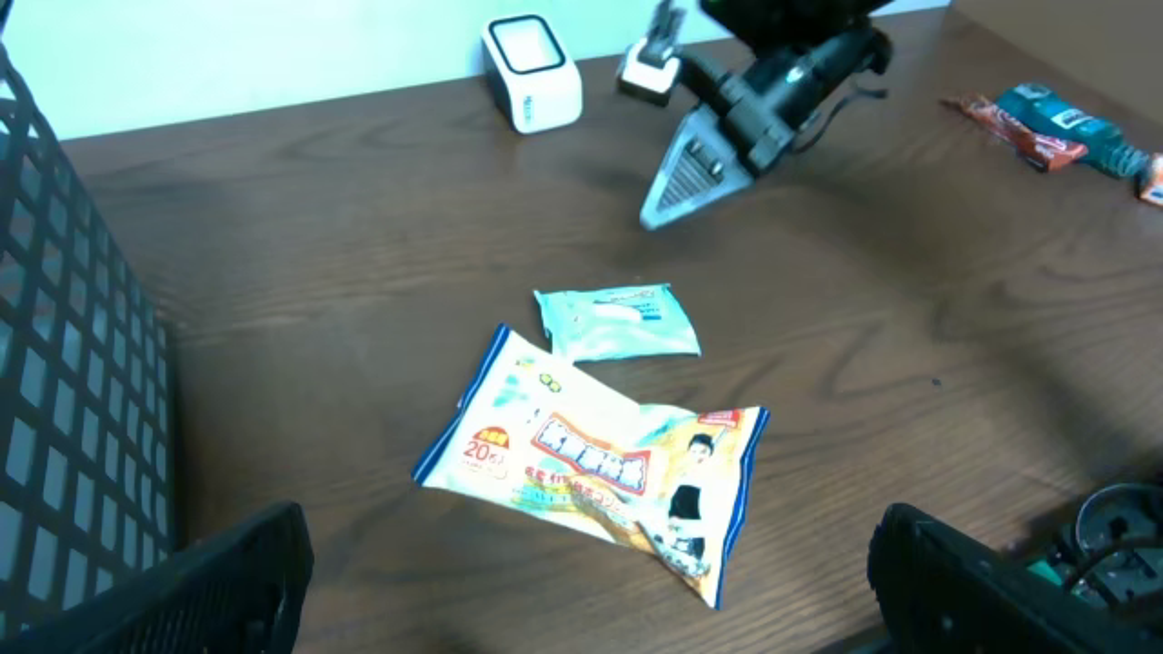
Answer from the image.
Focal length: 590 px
Query: I need to know which is nearer the camera, the yellow snack bag seen at 624,469 or the bottle.
A) the bottle
B) the yellow snack bag
Result: B)
Query: What is the longest dimension of the teal packet?
A) 10 inches
B) 5 inches
Result: B)
Query: What's the depth of the small white barcode scanner in this frame?
A) 26 inches
B) 17 inches
Result: A)
